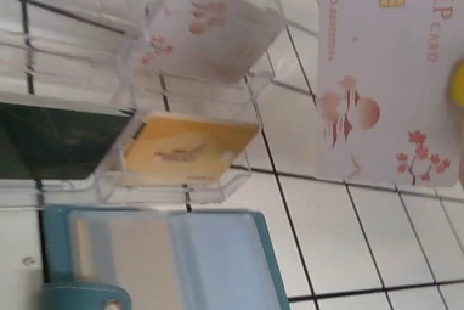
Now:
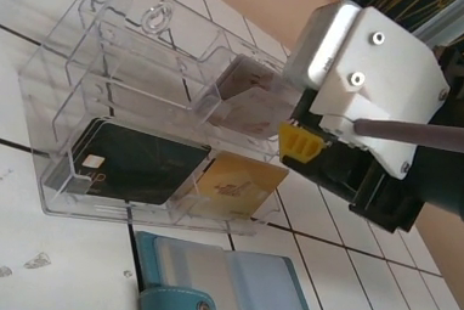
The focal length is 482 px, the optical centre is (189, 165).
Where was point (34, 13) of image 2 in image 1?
out of view
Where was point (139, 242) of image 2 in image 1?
[46, 219]
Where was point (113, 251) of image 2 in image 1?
[9, 234]
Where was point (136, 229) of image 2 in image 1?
[48, 200]
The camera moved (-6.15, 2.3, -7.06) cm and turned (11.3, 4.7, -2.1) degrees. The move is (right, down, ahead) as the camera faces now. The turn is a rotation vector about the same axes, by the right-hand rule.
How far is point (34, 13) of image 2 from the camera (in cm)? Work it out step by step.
Same point in image 1: out of view, so can't triangulate
Depth ≈ 35.8 cm
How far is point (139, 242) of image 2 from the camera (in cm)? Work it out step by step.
Same point in image 1: (46, 219)
Lens distortion: small
Without the rotation = (46, 219) rotated by (-11.3, -4.7, 2.1) degrees = (-9, 315)
Parallax in x = -9 − 139 = -148 px
Pixels from centre = -9 − 189 = -198 px
Depth = (focal length × move right − pixels from centre × move ahead) / parallax = (482 × (-6.15) − (-198) × (-7.06)) / (-148) = (-2964.3 − 1397.88) / (-148) = -4362.18 / (-148) = 29.5 cm
